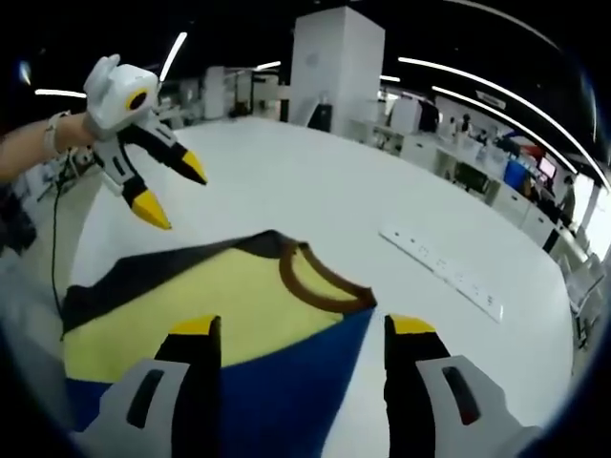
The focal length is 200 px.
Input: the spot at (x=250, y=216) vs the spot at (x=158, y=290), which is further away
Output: spot at (x=250, y=216)
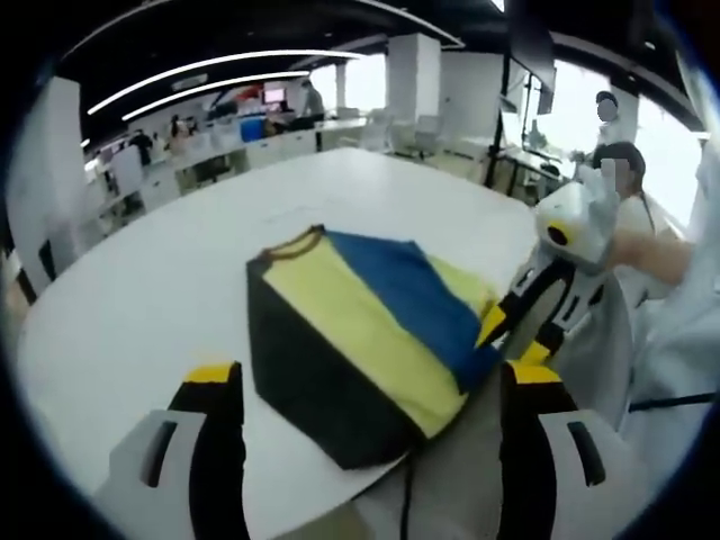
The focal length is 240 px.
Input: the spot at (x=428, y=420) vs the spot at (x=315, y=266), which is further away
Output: spot at (x=315, y=266)
